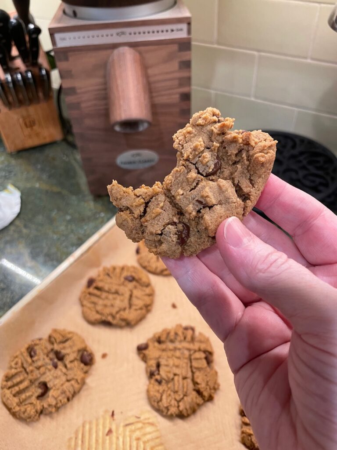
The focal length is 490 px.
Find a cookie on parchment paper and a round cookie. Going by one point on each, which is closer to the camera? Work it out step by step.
Cookie on parchment paper: pixel (179, 370), depth ~ 29.9 cm
Round cookie: pixel (197, 187), depth ~ 22.9 cm
Depths: 22.9 < 29.9
Closer to the camera: round cookie
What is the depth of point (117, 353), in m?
0.314
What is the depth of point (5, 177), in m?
0.378
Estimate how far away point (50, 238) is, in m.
0.346
